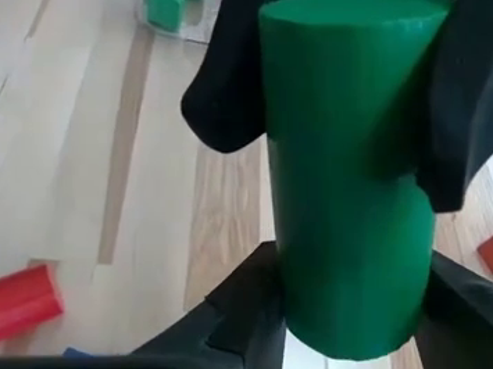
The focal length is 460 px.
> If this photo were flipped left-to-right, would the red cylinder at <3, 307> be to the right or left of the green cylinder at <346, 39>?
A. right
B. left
A.
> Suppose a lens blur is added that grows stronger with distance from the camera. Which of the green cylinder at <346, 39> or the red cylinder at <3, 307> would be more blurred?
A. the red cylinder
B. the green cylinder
A.
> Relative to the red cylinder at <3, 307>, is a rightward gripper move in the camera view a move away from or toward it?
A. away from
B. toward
A.
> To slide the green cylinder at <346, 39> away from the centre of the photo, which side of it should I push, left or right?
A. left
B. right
A.
